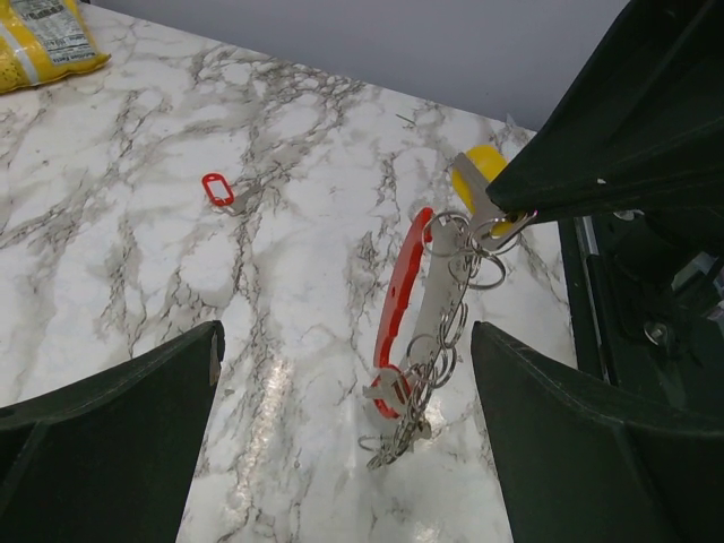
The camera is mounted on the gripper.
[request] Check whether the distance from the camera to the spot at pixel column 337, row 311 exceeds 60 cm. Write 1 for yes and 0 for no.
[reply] 0
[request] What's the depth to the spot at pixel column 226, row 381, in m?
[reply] roughly 0.318 m
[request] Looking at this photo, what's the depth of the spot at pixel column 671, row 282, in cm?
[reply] roughly 45.9 cm
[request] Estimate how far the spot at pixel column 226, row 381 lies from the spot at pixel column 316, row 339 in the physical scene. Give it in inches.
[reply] roughly 2.9 in
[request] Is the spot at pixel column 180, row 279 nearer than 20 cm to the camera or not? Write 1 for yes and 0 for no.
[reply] 0
